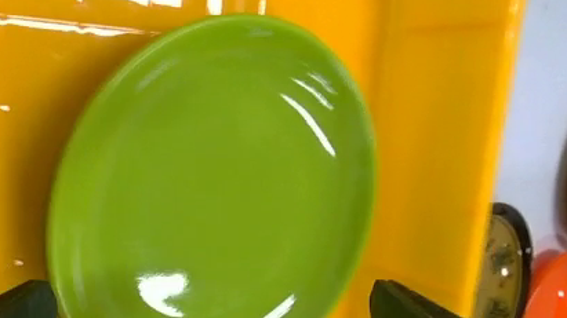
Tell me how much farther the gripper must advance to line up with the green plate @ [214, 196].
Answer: 0.064 m
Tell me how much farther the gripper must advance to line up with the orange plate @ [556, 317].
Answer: 0.157 m
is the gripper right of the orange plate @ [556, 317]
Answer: no
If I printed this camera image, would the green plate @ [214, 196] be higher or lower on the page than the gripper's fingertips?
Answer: higher
